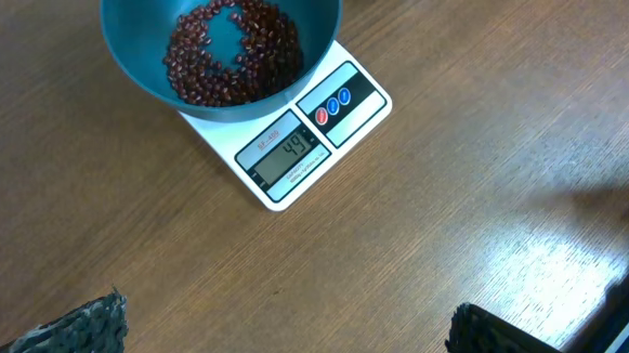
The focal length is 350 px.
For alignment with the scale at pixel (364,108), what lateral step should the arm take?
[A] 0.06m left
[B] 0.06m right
B
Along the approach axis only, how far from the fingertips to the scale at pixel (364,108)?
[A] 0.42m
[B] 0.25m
B
